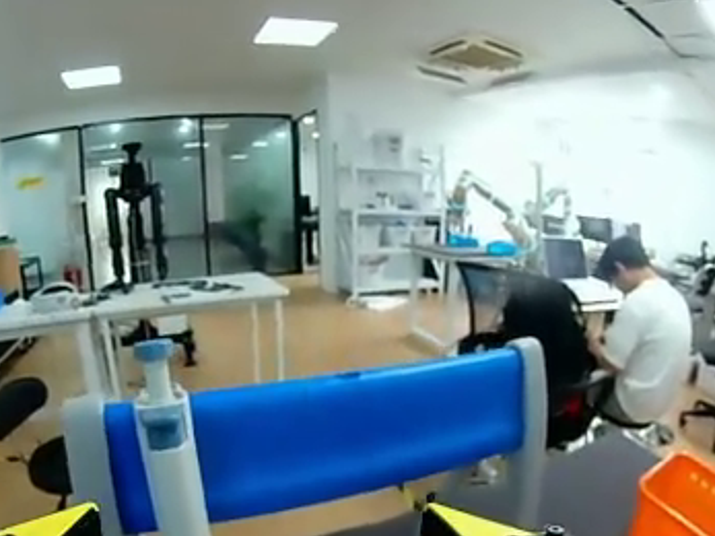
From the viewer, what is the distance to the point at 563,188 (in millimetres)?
3216

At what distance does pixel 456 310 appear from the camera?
11.690 ft

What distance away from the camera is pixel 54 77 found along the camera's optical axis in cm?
339.0

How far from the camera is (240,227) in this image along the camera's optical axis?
573.0 cm

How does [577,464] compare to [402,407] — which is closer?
[402,407]

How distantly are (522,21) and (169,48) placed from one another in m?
3.011

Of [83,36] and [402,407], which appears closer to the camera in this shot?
[402,407]

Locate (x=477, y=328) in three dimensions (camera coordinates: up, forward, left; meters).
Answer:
(-0.198, 1.504, -0.427)

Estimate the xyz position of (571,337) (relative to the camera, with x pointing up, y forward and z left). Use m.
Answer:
(-0.169, 1.179, -0.643)

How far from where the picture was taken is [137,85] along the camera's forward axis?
14.318ft

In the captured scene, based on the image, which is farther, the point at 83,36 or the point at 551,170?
the point at 551,170

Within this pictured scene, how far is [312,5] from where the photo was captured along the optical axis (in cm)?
288.0

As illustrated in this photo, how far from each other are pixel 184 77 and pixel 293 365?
3586mm

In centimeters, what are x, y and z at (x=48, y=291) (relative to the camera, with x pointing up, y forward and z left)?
(-5.2, 150.7, 127.9)

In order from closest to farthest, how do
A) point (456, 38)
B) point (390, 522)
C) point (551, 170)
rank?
point (390, 522) → point (456, 38) → point (551, 170)

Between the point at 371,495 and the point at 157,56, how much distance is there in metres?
4.116

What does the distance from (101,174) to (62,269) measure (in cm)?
134.9

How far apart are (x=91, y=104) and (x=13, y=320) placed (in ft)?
14.851

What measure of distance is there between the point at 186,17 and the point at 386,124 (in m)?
2.560

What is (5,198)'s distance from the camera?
427.6 centimetres

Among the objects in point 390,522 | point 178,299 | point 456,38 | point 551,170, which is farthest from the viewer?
point 551,170

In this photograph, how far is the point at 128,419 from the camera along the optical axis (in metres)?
0.177

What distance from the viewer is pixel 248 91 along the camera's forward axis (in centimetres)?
538.0
